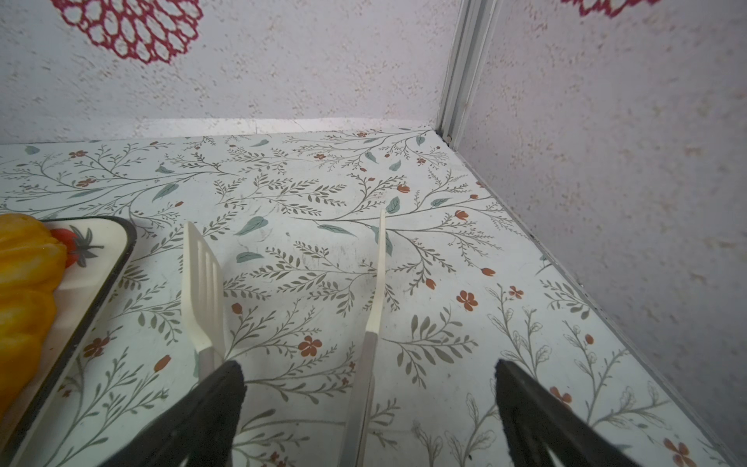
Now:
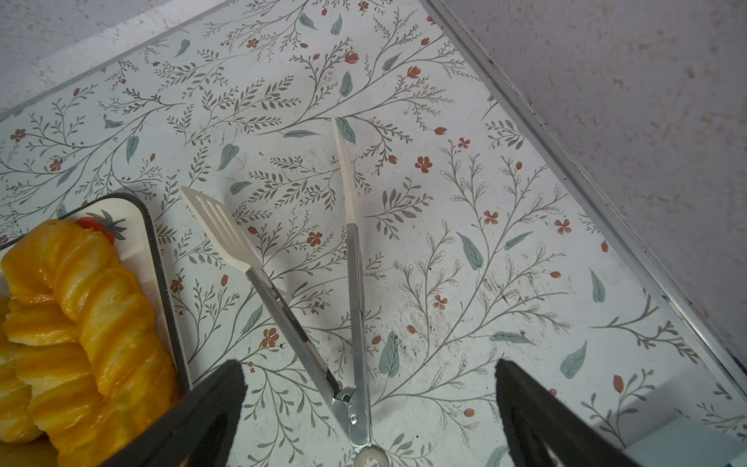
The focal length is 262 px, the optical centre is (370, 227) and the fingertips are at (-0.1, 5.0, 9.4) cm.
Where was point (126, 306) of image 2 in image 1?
[3, 344]
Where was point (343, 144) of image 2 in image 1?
[384, 250]
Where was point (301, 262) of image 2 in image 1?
[279, 374]
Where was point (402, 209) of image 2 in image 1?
[436, 346]
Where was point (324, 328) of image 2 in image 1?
out of view
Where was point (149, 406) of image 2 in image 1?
out of view
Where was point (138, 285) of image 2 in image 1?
[47, 328]
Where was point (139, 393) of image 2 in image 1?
out of view
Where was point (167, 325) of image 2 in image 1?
[29, 404]
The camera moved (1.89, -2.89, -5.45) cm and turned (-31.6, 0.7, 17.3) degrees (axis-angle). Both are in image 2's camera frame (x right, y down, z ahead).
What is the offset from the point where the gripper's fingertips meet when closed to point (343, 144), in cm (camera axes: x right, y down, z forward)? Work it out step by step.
In image 1: (384, 250)
Lens distortion: small, but non-square pixels can throw off triangulation
Depth by eye: about 26.4 cm
Right of the camera: about -2.7 cm
Down from the camera: about -7.8 cm
Offset = (right, down, depth) - fingertips = (-2.7, -7.8, 26.4) - (-0.1, 5.0, 9.4) = (-2.6, -12.8, 17.0) cm
Would closing now pinch that exact spot? no
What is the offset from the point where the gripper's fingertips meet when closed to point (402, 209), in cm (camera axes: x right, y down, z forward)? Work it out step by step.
In image 1: (436, 346)
Lens distortion: small, but non-square pixels can throw off triangulation
Depth by eye: about 25.2 cm
Right of the camera = (x - centre x) * depth / focal length = (402 - 370) * 25.2 / 262 = 3.1 cm
Down from the camera = (y - centre y) * depth / focal length = (209 - 227) * 25.2 / 262 = -1.7 cm
Offset = (right, down, depth) - fingertips = (3.1, -1.7, 25.2) - (-0.1, 5.0, 9.4) = (3.2, -6.7, 15.8) cm
Would closing now pinch that exact spot? no
